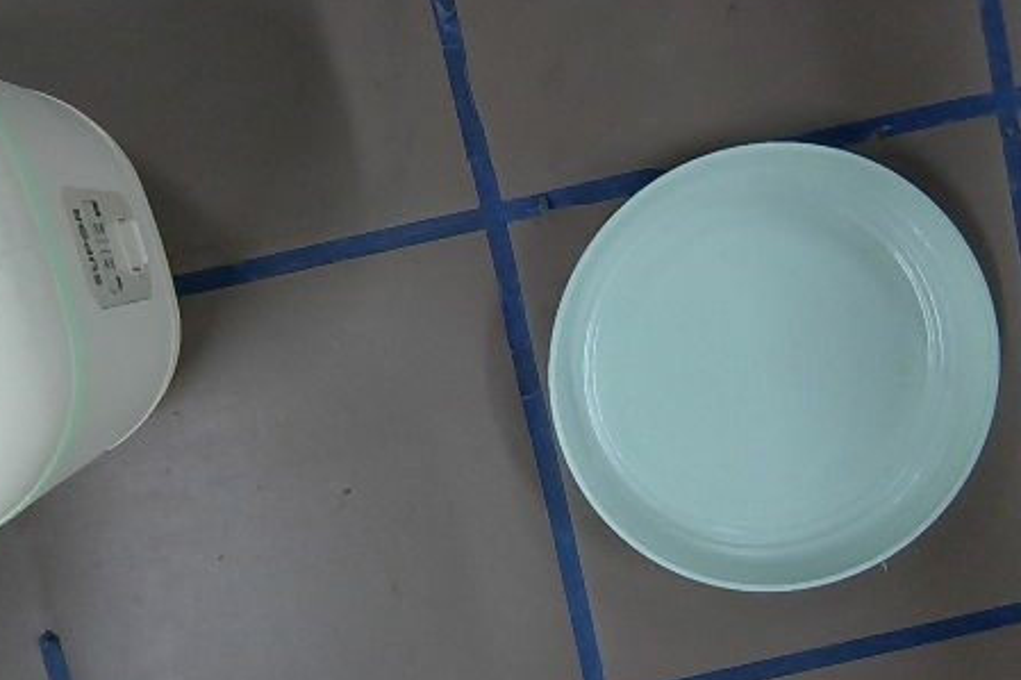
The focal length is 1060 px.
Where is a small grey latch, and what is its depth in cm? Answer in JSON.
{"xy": [110, 246], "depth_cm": 38.7}
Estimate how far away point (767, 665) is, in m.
0.512
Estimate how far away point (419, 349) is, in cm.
49.2
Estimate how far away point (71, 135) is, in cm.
39.3
